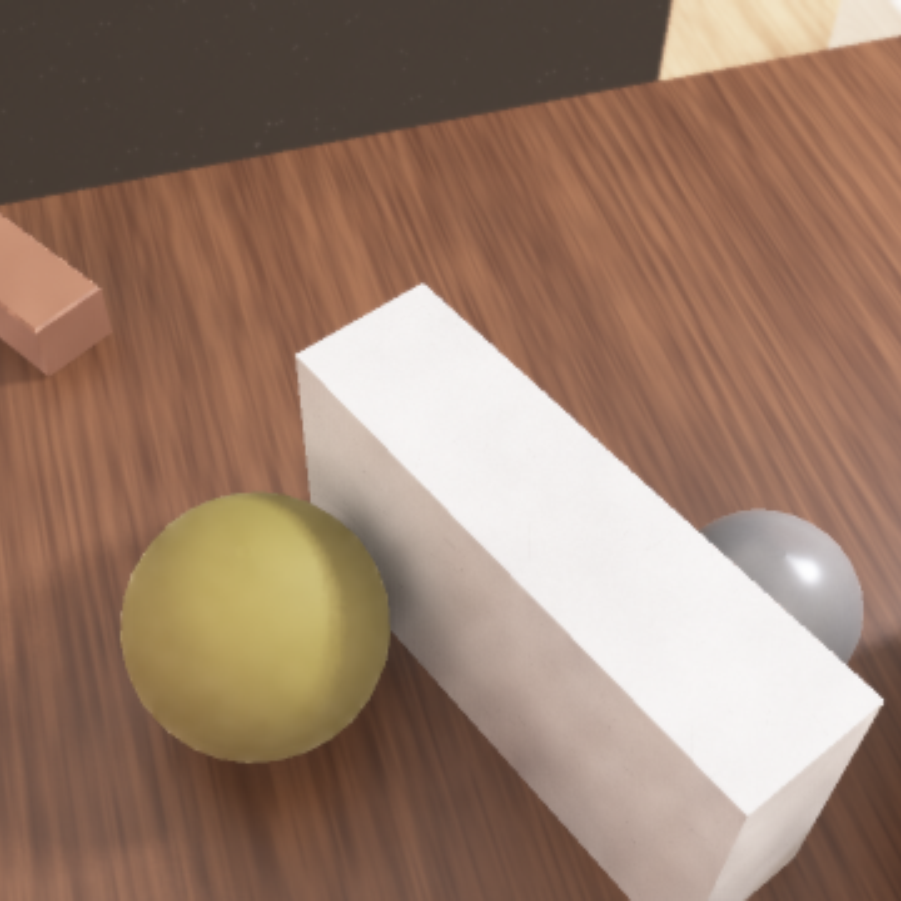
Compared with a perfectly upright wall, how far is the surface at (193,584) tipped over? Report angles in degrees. 67
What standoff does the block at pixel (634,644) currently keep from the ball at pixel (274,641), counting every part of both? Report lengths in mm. 3
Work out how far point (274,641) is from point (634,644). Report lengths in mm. 69
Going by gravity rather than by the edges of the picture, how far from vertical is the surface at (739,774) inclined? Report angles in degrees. 90
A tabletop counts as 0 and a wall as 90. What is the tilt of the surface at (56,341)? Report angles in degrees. 90
